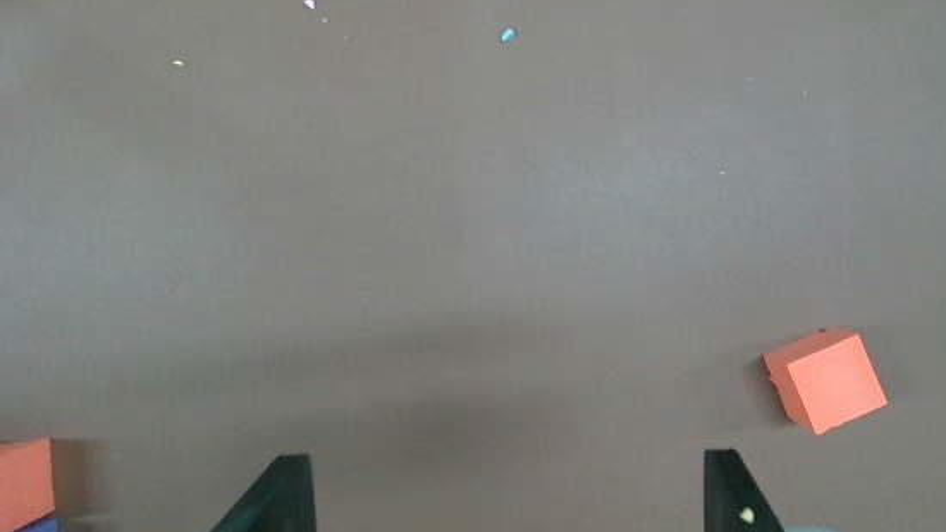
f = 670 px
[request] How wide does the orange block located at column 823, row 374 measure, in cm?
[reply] 7.6
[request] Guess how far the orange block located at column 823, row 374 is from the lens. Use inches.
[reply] 20.0
